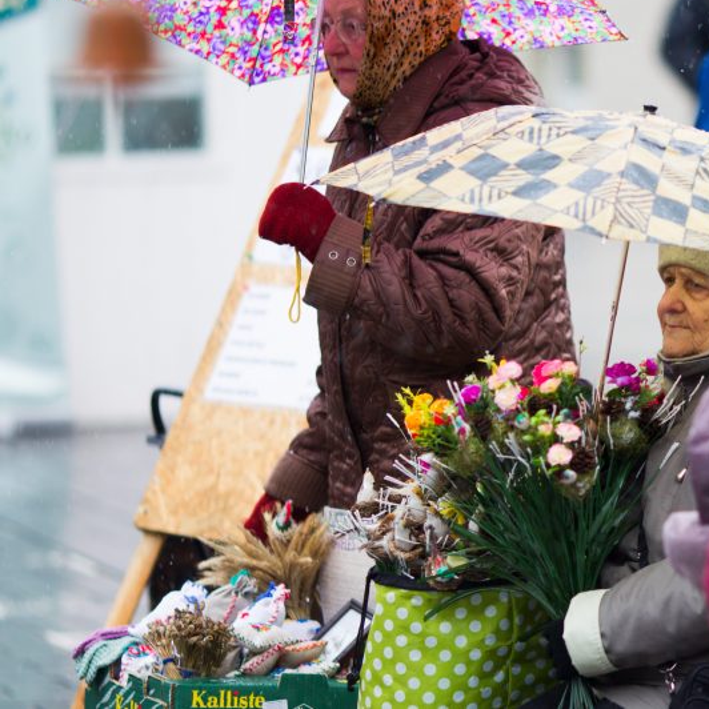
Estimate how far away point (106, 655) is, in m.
8.50
